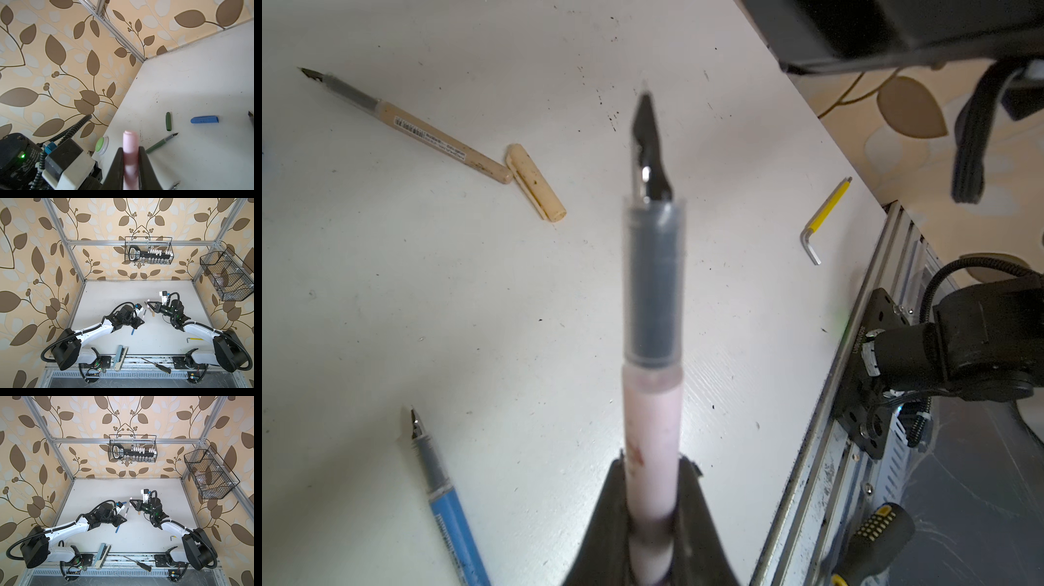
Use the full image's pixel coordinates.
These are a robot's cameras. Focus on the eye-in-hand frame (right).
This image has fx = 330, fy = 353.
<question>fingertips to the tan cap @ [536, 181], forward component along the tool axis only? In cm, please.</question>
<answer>18.4 centimetres along the approach axis.</answer>
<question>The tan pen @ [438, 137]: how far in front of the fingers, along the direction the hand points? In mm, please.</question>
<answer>Roughly 175 millimetres ahead of the tips.</answer>
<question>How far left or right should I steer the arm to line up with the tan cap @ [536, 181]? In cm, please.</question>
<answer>About 8.0 centimetres left.</answer>
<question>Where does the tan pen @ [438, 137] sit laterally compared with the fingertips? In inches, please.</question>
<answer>About 5.4 inches left, I think.</answer>
